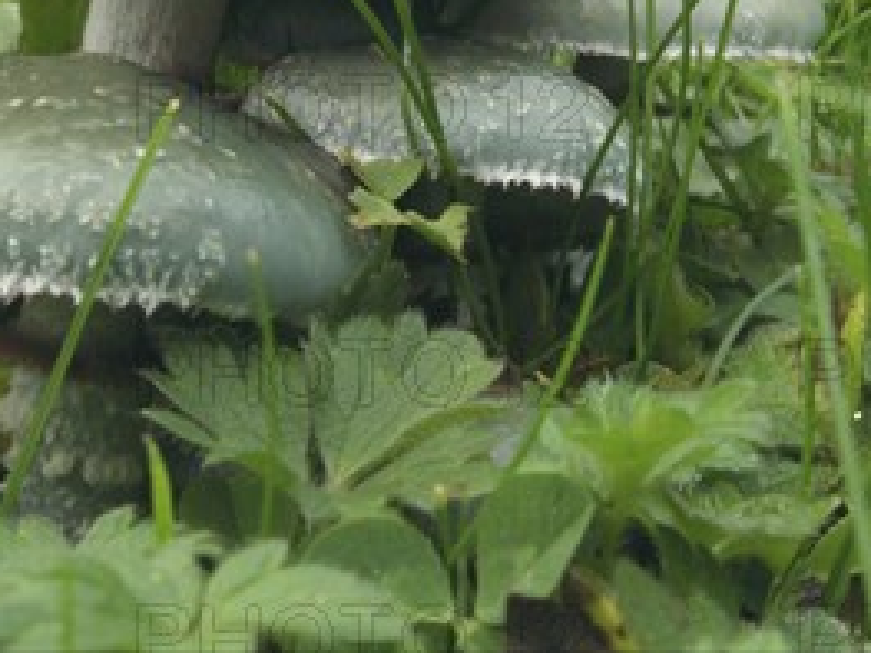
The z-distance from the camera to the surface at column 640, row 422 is 8.6 inches.
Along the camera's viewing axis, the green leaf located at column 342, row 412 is 9.1 inches out.
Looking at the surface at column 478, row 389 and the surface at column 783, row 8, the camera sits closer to the surface at column 478, row 389.
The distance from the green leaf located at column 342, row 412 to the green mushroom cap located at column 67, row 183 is 1.3 inches.
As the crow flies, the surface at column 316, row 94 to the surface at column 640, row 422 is 2.4 inches.
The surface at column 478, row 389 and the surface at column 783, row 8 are 2.9 inches apart.
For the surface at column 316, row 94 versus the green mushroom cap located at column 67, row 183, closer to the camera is the green mushroom cap located at column 67, row 183.
